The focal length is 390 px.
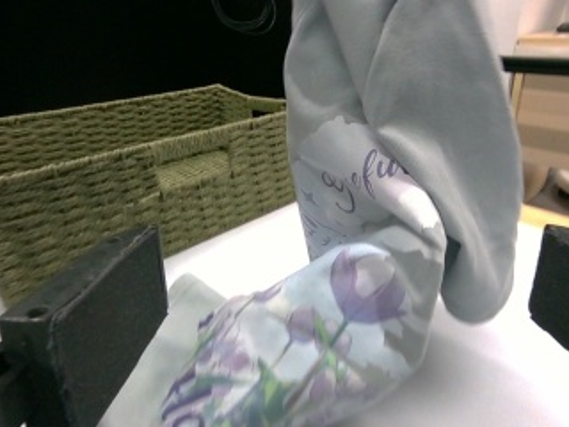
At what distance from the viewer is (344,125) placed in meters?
0.199

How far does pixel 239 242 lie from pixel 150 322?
33.9cm

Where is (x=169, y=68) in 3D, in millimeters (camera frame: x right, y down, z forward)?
(-381, -485, 1320)

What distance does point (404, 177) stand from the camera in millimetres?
186

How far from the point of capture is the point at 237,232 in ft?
1.475

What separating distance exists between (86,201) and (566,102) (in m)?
1.382

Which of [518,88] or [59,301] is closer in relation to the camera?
[59,301]

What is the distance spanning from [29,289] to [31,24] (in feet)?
3.235

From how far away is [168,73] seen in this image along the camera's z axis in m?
1.317

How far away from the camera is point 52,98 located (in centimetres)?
110.4

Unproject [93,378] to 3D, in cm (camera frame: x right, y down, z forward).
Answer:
(-3.3, 2.9, 6.9)

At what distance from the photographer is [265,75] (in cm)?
156.7

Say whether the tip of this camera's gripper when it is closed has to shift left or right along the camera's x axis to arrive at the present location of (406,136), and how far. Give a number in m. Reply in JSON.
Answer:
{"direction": "right", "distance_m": 0.044}

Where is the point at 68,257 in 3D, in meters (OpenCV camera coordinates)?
(-0.189, 0.038, 0.352)

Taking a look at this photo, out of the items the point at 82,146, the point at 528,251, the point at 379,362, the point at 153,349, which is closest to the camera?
the point at 379,362

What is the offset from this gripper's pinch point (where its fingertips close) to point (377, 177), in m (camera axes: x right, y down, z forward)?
(0.029, -0.024, 0.078)

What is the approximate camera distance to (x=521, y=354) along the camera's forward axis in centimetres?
25.5

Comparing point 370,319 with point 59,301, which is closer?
point 59,301

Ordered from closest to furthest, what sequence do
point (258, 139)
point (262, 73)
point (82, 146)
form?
1. point (258, 139)
2. point (82, 146)
3. point (262, 73)

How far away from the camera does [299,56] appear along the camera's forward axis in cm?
20.4

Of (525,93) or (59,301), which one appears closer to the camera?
(59,301)

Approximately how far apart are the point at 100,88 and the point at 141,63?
15.4 cm

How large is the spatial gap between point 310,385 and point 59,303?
13.9 cm

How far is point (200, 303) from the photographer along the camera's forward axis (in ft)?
1.120

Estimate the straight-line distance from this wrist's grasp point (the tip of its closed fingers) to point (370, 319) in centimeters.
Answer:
8.6

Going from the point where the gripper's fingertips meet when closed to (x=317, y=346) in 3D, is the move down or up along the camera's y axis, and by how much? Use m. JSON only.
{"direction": "down", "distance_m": 0.056}

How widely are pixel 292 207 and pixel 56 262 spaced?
261mm
